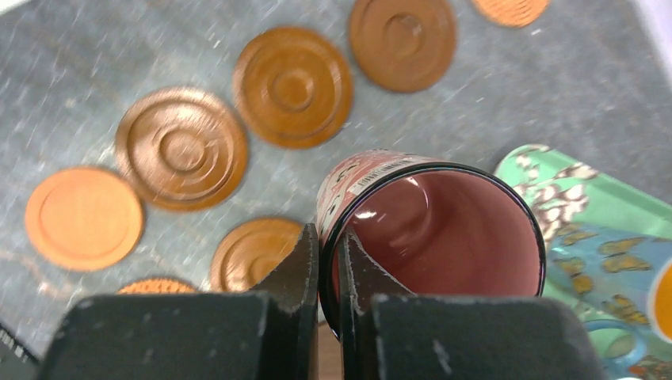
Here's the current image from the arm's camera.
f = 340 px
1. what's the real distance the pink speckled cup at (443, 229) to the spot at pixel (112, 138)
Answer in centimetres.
28 cm
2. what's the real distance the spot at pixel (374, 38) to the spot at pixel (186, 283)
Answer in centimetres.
29 cm
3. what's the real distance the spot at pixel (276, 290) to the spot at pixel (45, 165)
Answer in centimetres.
32 cm
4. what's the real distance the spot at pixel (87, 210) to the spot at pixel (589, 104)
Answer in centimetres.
52 cm
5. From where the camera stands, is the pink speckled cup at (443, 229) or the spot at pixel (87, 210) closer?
The pink speckled cup at (443, 229)
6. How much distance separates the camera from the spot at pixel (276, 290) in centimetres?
8 cm
